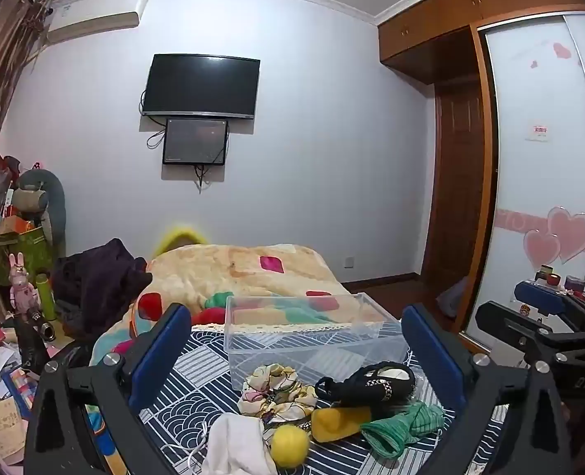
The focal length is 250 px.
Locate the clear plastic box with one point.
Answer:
(313, 330)

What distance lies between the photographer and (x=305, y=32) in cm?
146.9

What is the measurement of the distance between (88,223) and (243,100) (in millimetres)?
1302

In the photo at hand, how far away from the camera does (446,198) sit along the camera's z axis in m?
1.975

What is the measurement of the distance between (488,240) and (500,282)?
24.2cm

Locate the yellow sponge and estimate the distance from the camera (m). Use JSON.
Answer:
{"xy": [340, 420], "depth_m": 0.212}

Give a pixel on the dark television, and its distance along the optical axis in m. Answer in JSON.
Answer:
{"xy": [201, 85], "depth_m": 1.289}

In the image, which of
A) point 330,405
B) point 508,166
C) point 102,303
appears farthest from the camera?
point 508,166

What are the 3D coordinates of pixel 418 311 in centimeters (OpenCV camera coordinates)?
(5.5, 3.3, 9.9)

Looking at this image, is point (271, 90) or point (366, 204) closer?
point (271, 90)

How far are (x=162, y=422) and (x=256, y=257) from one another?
0.739m

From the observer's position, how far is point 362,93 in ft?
5.742

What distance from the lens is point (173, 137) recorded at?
1.309 m

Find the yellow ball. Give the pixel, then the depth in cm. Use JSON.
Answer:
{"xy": [290, 446], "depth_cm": 17.3}

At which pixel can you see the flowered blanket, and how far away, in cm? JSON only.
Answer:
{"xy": [231, 272], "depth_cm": 82.4}

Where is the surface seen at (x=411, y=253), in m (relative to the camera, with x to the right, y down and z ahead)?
(1.176, 0.167, 2.321)

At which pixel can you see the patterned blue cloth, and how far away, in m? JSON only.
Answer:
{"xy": [198, 363], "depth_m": 0.323}

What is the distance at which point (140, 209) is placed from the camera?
1.394 metres

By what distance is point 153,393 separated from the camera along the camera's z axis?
68 mm

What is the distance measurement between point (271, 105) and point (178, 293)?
53.95 inches

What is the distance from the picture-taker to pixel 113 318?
581 millimetres

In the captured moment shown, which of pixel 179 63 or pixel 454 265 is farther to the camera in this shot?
pixel 454 265

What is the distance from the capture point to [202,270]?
2.643ft
